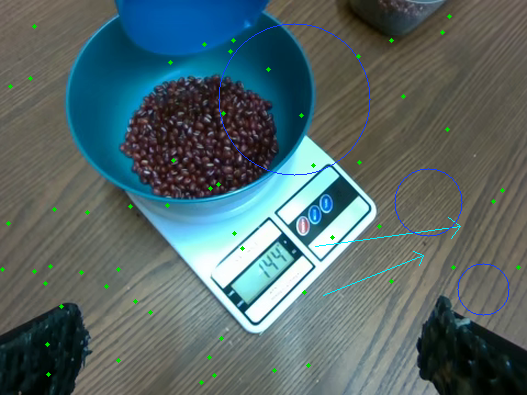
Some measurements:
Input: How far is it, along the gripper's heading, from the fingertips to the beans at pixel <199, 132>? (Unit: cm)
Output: about 20.2 centimeters
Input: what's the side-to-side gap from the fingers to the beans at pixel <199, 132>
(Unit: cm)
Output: left by 4.8 centimeters
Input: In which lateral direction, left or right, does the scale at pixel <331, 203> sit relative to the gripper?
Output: right
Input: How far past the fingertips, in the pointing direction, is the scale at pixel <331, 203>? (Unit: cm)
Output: about 20.4 centimeters
